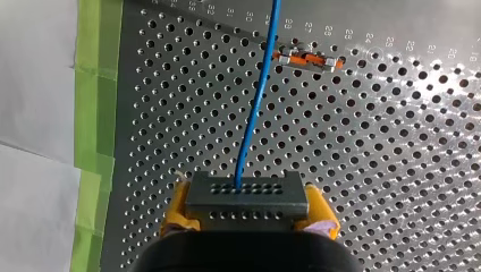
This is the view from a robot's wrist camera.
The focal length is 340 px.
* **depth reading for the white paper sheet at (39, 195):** 447 mm
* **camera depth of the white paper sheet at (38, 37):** 383 mm
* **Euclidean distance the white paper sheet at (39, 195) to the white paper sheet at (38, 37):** 200 mm
